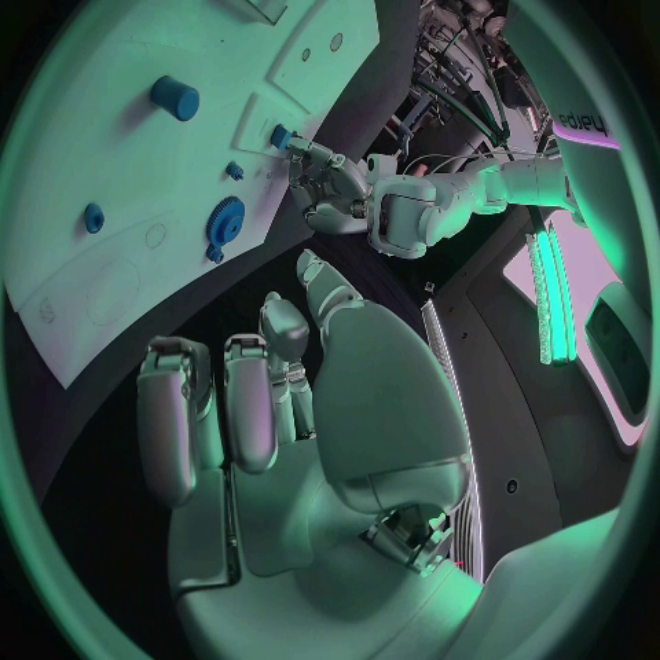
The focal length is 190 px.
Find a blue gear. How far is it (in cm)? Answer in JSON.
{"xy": [226, 223], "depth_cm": 19.9}
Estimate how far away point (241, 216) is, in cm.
21.9
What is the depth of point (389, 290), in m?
2.287
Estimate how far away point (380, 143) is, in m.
1.314
